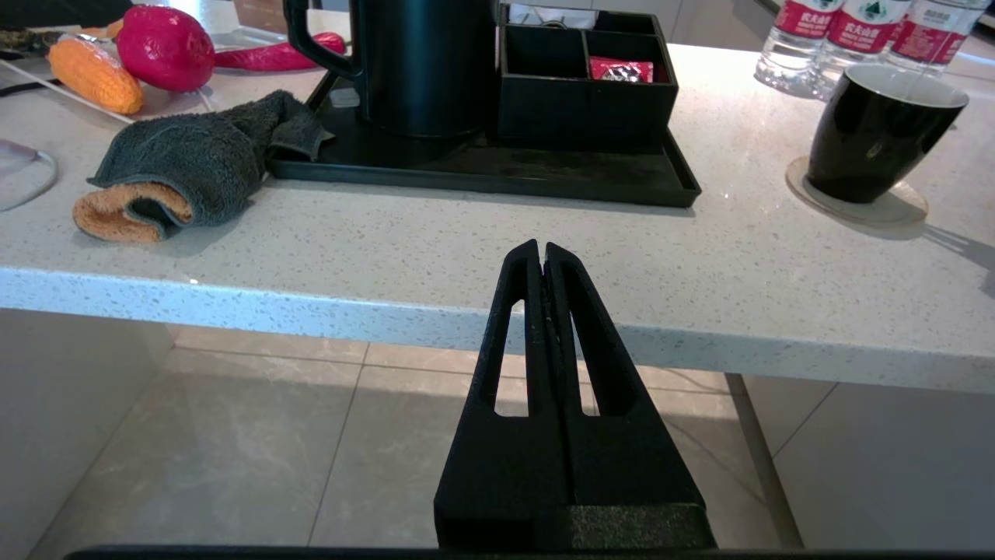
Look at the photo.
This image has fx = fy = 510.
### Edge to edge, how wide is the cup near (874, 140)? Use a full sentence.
The physical width of the cup near (874, 140) comes out to 9 centimetres.

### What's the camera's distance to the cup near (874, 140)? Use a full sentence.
The cup near (874, 140) is at a depth of 41 centimetres.

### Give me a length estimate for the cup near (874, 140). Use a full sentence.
The actual length of the cup near (874, 140) is close to 13 centimetres.

